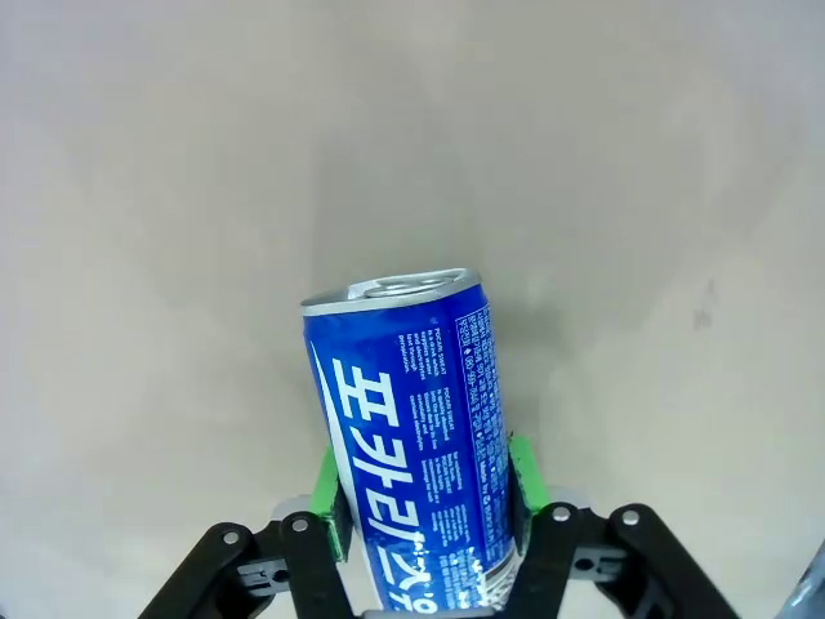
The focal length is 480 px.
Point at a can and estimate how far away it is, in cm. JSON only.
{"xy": [402, 344], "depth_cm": 10.1}
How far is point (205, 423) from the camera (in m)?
0.179
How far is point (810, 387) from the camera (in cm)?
17.4
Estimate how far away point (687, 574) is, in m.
0.078
